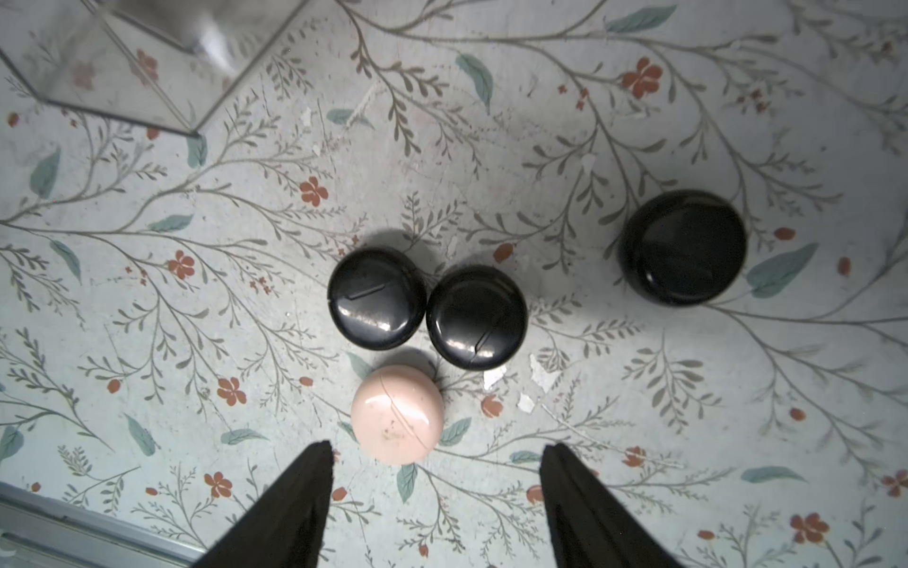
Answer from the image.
Is the pink earphone at 397,414 small enough across to fit a 100 millimetres opening? (yes/no) -> yes
What's the range from the camera to the pink earphone at 397,414 (millimeters)? -> 160
